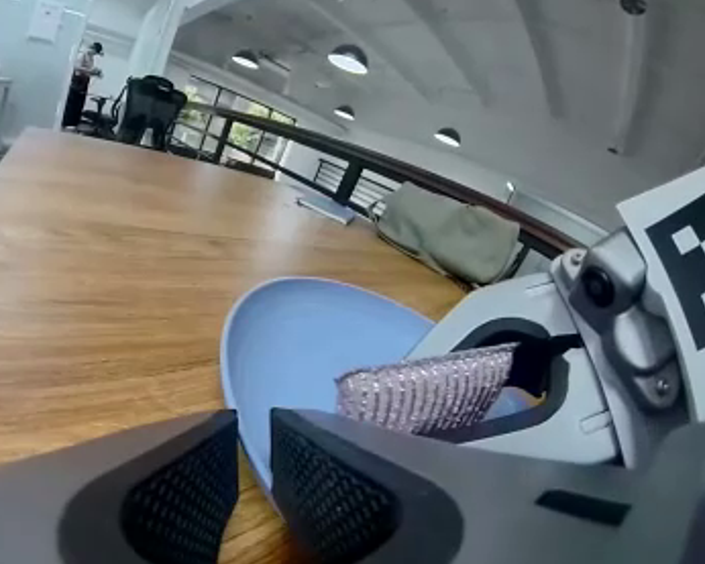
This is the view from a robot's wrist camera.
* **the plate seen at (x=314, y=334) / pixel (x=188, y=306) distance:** 100 mm
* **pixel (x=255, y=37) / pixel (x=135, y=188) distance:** 6323 mm
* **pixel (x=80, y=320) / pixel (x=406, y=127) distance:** 6672 mm
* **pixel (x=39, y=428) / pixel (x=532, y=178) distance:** 6181 mm
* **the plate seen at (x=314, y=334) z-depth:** 241 mm
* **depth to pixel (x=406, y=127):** 5897 mm
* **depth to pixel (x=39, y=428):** 77 mm
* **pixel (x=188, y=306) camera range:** 201 mm
